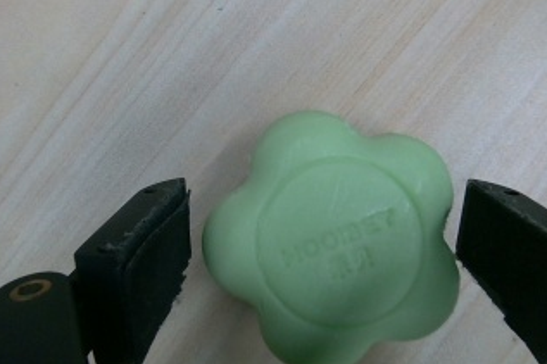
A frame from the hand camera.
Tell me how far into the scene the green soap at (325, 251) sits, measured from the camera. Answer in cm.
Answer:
Close to 9 centimetres.
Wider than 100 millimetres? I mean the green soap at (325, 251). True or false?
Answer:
False
